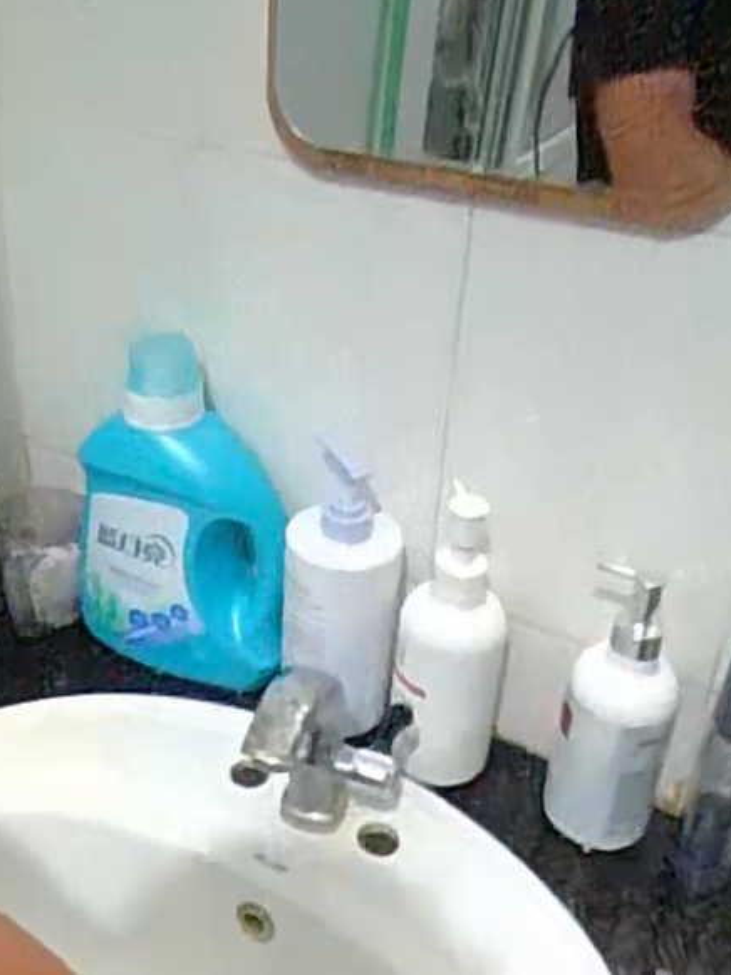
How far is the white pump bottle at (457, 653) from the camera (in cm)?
71.8
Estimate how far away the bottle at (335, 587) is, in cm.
77.9
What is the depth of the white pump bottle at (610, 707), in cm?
69.9
